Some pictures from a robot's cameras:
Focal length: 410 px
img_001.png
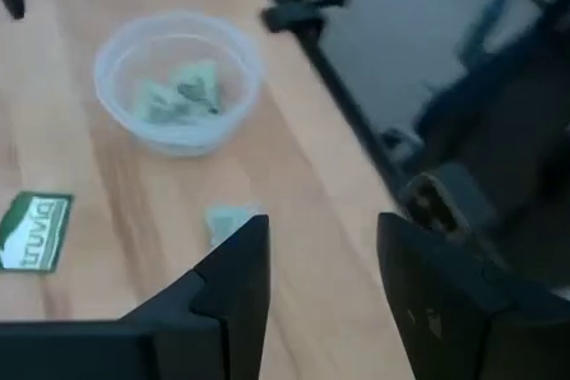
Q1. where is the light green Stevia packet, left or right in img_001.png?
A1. Left.

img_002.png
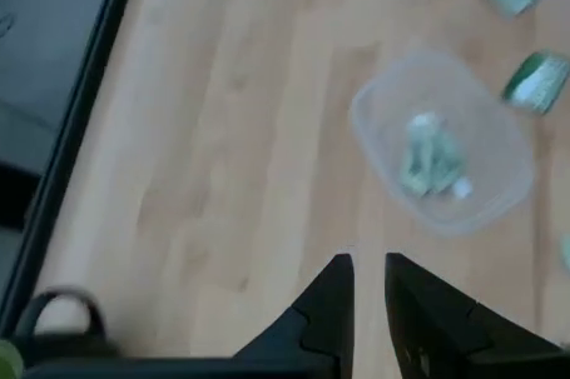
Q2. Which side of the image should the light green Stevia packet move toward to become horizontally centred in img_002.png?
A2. Left.

